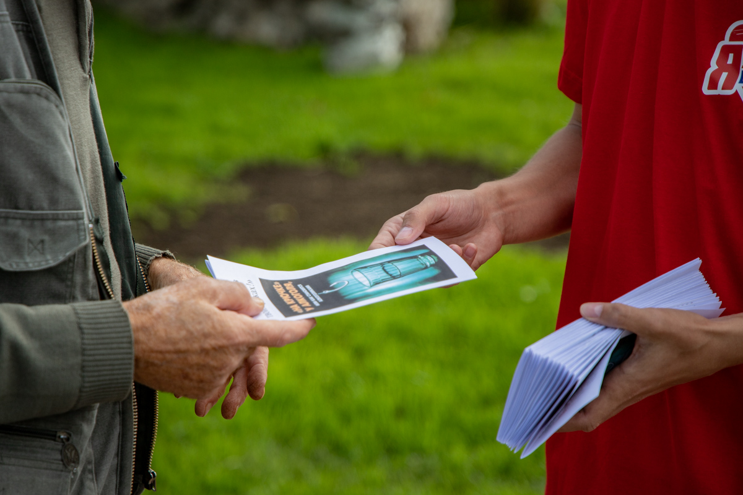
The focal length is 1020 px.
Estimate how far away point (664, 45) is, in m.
0.852
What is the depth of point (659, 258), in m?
0.853
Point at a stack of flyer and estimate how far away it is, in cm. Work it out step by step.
Pixel: (586, 358)
Edges: (499, 430), (699, 265)
Size in the image = √((699 - 499)² + (430 - 265)²) = 259 px
Physical size ≈ 20.5 cm
Depth = focal length · physical size / size in the image = 1020 · 20.5 / 259 = 80.7 cm
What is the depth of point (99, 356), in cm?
78.8
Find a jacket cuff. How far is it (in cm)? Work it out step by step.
Pixel: (104, 352)
Edges: (103, 301), (106, 401)
Size in the image = √((106 - 103)² + (401 - 301)²) = 100 px
Physical size ≈ 7.9 cm
Depth = focal length · physical size / size in the image = 1020 · 7.9 / 100 = 80.6 cm
